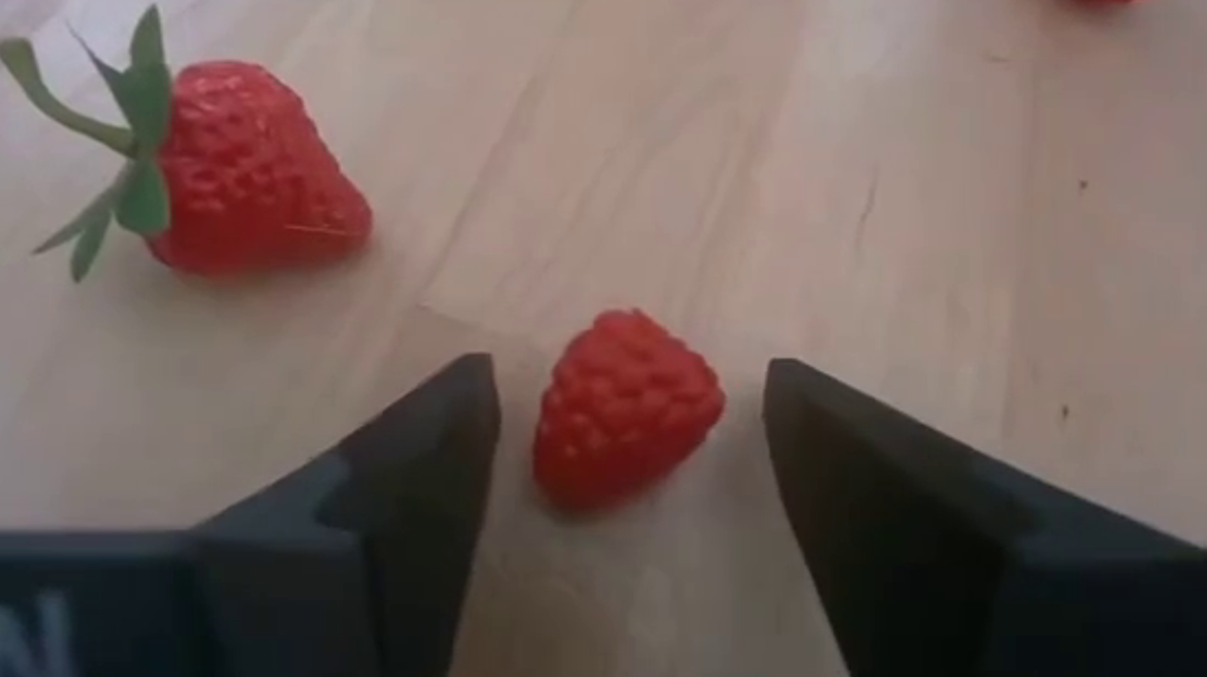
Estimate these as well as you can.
Prompt: If I exchange the positions of the strawberry seen at (242,174) and the small red raspberry seen at (623,403), which way does the small red raspberry seen at (623,403) travel in this photo, right or left?
Response: Left.

Prompt: If your gaze crosses the photo side to side and lands on the small red raspberry seen at (623,403) earlier than the strawberry seen at (242,174), which edge is it heading toward, right or left?
Response: Left.

